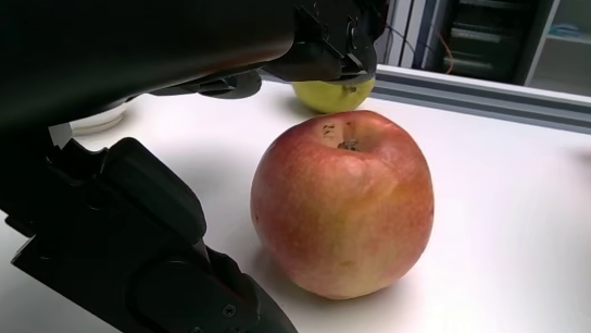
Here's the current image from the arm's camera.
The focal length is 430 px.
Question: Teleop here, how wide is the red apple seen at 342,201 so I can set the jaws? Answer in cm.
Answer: 6.1

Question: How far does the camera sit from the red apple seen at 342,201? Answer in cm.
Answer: 12.6

